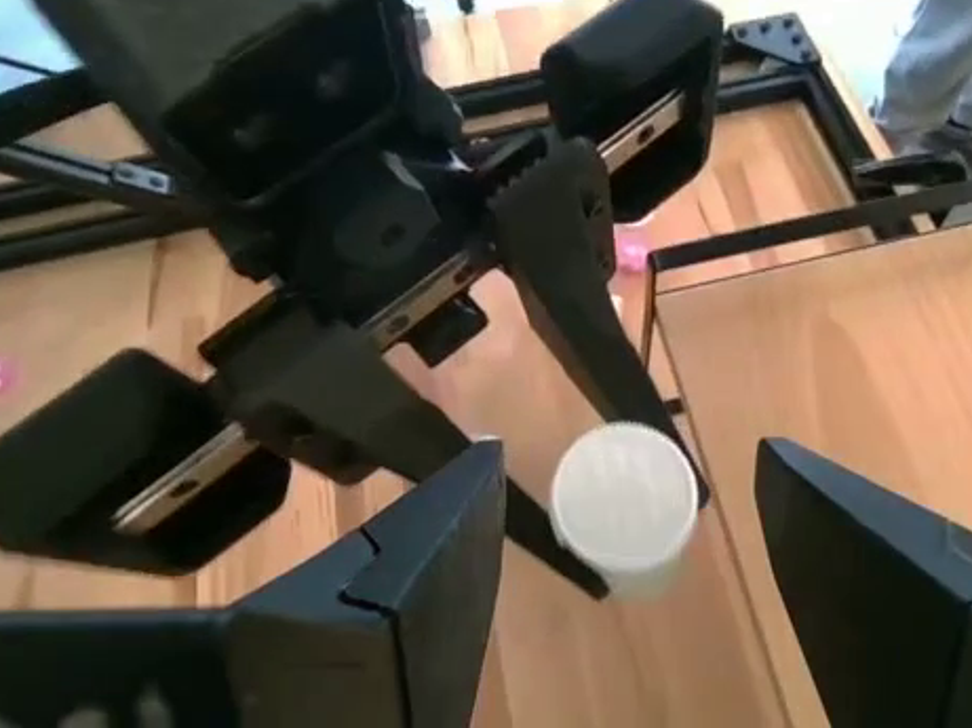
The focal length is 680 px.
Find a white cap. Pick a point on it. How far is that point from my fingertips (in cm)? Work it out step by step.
Where the fingertips would meet: pixel (643, 464), depth ≈ 10.9 cm
White cap: pixel (620, 492), depth ≈ 12.0 cm
Forward = object depth − fingertip depth = 12.0 − 10.9 = 1.1 cm
Right of the fingertips ≈ -0.3 cm
Down from the fingertips ≈ 0.7 cm
Distance = √(forward² + right² + down²) = √(1.1² + (-0.3)² + 0.7²) = 1.3 cm
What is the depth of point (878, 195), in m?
0.497
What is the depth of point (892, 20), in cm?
180.1
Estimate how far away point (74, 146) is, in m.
0.556
